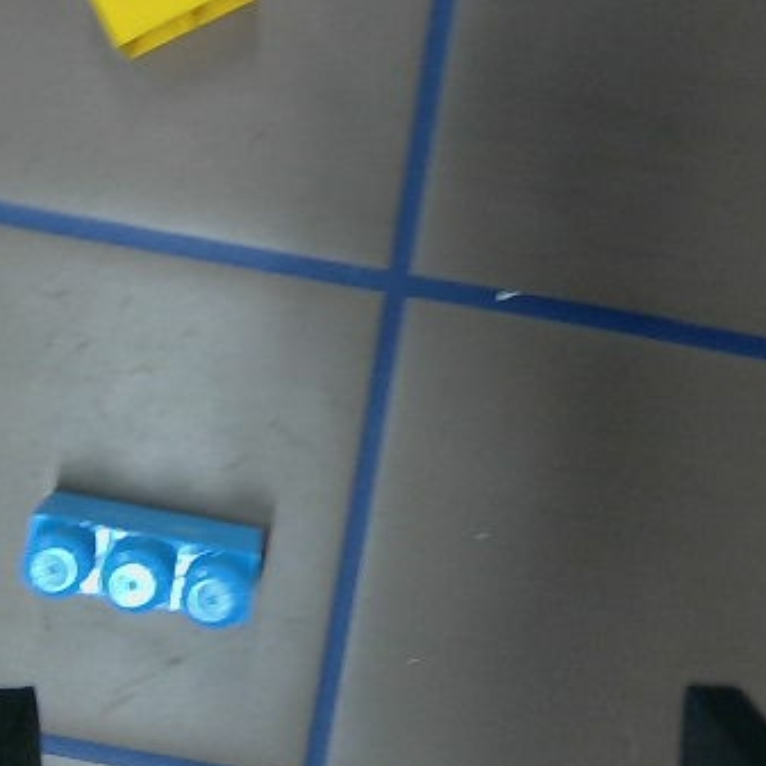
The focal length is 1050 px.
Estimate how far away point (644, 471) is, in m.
0.456
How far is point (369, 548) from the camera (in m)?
0.461
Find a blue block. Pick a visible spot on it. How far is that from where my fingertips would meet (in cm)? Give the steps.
Where the fingertips would meet: pixel (367, 703), depth ≈ 16.0 cm
Blue block: pixel (151, 560), depth ≈ 42.5 cm
Ahead = object depth − fingertip depth = 42.5 − 16.0 = 26.5 cm
Right of the fingertips ≈ -6.8 cm
Down from the fingertips ≈ 3.8 cm
Total distance = √(ahead² + right² + down²) = √(26.5² + (-6.8)² + 3.8²) = 27.6 cm
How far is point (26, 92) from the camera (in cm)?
43.8
